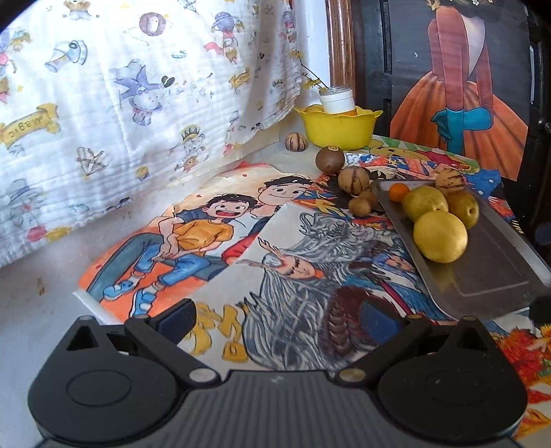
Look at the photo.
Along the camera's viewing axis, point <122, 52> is 166 mm out.
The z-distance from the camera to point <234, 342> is 162 mm.
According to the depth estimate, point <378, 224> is 308 mm from the camera.
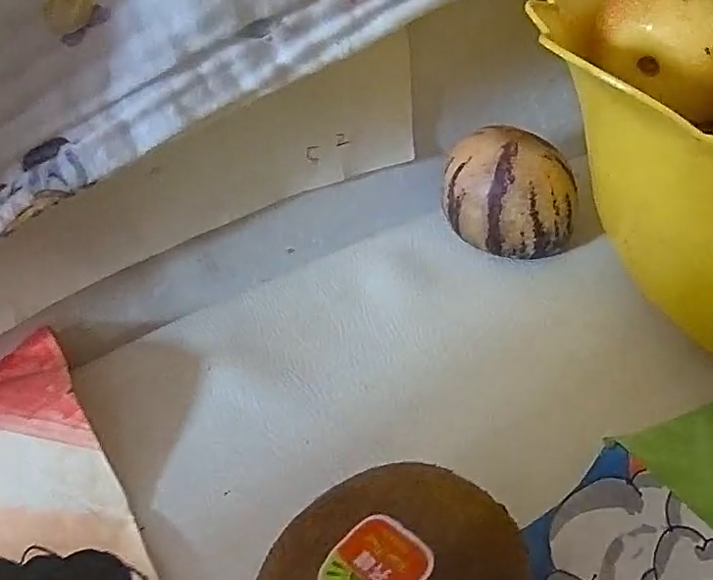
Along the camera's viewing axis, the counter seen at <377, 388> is 230 mm out.
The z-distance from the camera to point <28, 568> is 193 mm.
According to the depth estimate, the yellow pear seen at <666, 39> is 202 mm from the camera.
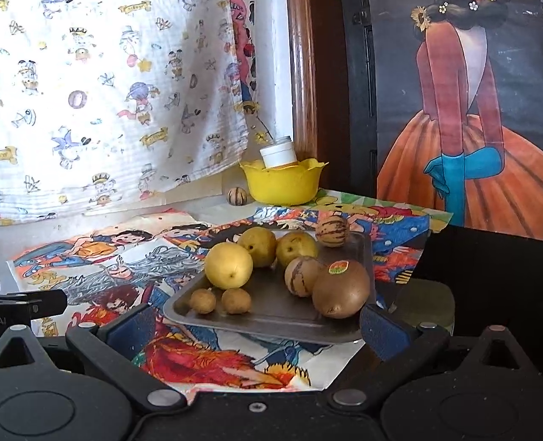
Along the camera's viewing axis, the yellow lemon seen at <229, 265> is 340 mm out.
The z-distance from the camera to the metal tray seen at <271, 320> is 297 mm.
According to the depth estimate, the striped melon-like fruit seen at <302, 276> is 324 mm from the camera.
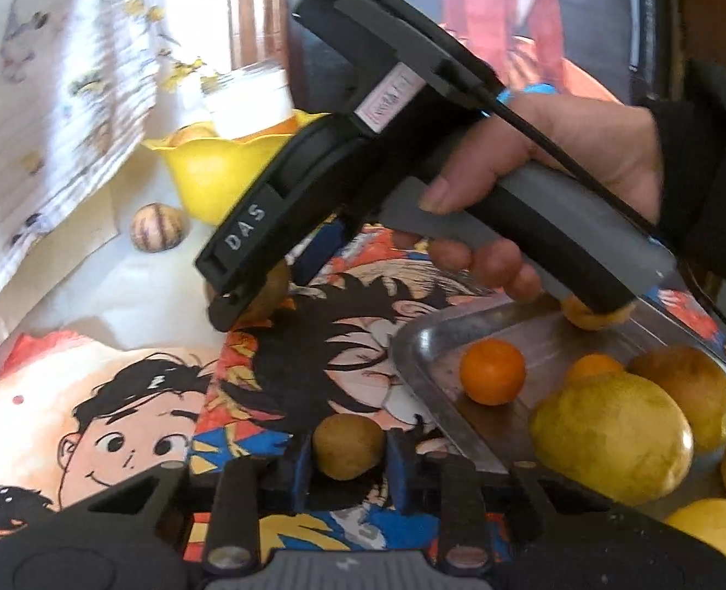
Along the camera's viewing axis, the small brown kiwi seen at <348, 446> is 133 mm out.
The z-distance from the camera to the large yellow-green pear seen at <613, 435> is 115 mm.
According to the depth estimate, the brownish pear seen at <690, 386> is 131 mm from the camera.
